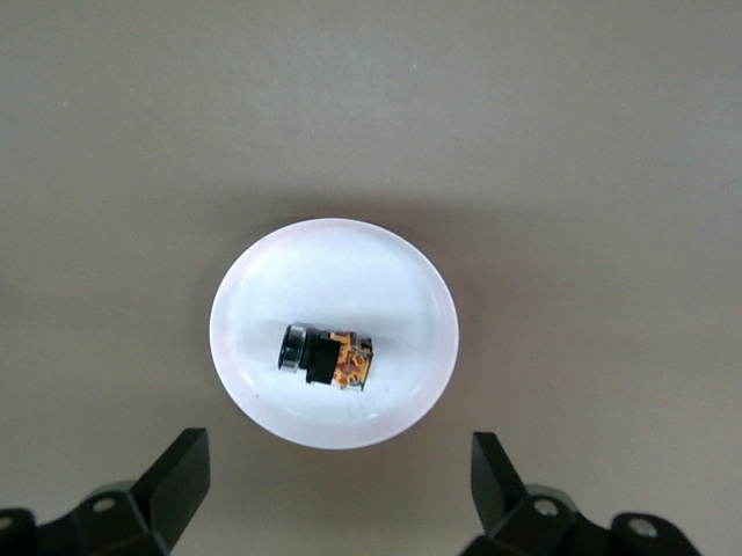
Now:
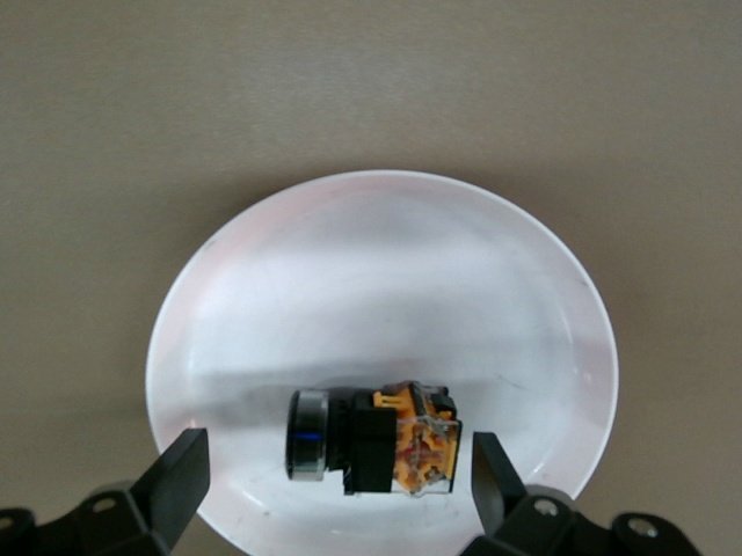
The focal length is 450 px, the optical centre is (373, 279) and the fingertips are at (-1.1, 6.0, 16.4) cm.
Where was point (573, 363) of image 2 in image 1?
[438, 337]
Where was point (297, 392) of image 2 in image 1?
[290, 325]
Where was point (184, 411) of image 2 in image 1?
[226, 327]
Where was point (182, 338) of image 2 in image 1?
[233, 286]
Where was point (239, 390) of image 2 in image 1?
[257, 320]
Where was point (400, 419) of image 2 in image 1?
[342, 346]
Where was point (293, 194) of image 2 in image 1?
[308, 223]
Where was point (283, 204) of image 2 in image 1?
[302, 227]
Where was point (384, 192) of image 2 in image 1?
[355, 229]
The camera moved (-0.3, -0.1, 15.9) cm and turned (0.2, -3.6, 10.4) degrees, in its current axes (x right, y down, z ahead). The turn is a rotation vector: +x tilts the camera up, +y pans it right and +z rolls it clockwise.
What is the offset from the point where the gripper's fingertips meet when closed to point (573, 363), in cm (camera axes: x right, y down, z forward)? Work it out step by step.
Match in image 1: (438, 337)
Lens distortion: small
With the camera's turn undone = (438, 337) rotated by (-0.2, 3.6, -10.4) degrees = (477, 324)
Parallax in x = 477 − 573 = -96 px
Pixels from centre = 477 − 373 = 104 px
Depth = (focal length × move right − pixels from centre × move ahead) / parallax = (450 × (-0.3) − 104 × 15.9) / (-96) = (-135 − 1653.6) / (-96) = -1788.6 / (-96) = 18.6 cm
Right of the camera = (x − centre x) × depth / focal length = (573 − 373) × 18.6 / 450 = 8.3 cm
Down from the camera = (y − centre y) × depth / focal length = (363 − 279) × 18.6 / 450 = 3.5 cm
From the fingertips = (right, down, depth) − fingertips = (8.3, 3.5, 18.6) − (-1.1, 6.0, 16.4) = (9.4, -2.5, 2.2) cm
Between the fingers? no
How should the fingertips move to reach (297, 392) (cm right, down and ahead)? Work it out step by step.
Match in image 1: (290, 325)
Lens distortion: small
With the camera's turn undone = (290, 325) rotated by (-0.2, 3.6, -10.4) degrees = (328, 338)
Parallax in y = 338 − 392 = -54 px
Pixels from centre = 338 − 279 = 59 px
Depth = (focal length × move down − pixels from centre × move ahead) / parallax = (450 × (-0.1) − 59 × 15.9) / (-54) = (-45 − 938.1) / (-54) = -983.1 / (-54) = 18.2 cm
Right of the camera = (x − centre x) × depth / focal length = (297 − 373) × 18.2 / 450 = -3.1 cm
Down from the camera = (y − centre y) × depth / focal length = (392 − 279) × 18.2 / 450 = 4.6 cm
From the fingertips = (right, down, depth) − fingertips = (-3.1, 4.6, 18.2) − (-1.1, 6.0, 16.4) = (-2.0, -1.4, 1.8) cm
Between the fingers? no
